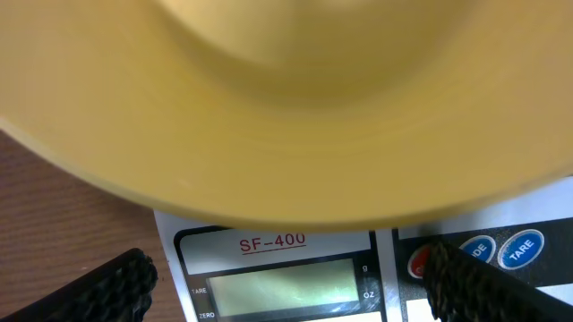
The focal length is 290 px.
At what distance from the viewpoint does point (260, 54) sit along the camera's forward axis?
82mm

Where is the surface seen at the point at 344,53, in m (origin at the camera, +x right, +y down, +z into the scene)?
(0.015, -0.030, 0.079)

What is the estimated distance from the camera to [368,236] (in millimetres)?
97

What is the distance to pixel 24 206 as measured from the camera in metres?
0.128

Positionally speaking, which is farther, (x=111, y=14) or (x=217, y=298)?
(x=217, y=298)

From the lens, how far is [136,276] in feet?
0.286

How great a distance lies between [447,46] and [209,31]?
63 millimetres

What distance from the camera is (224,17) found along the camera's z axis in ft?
0.267

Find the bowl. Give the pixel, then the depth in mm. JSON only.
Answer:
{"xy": [286, 107], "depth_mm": 72}

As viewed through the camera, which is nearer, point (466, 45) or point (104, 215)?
point (466, 45)

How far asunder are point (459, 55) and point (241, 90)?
5.2 centimetres

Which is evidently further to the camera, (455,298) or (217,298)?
(217,298)

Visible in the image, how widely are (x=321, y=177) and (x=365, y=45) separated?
52mm

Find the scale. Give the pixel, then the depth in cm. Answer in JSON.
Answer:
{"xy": [269, 243], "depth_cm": 9.9}

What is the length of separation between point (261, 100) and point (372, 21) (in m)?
0.037

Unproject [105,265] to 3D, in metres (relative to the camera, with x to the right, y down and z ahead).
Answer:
(-0.049, 0.028, 0.077)

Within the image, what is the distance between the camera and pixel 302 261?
100mm

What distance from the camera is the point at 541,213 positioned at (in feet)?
0.303

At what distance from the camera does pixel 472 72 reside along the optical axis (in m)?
0.059
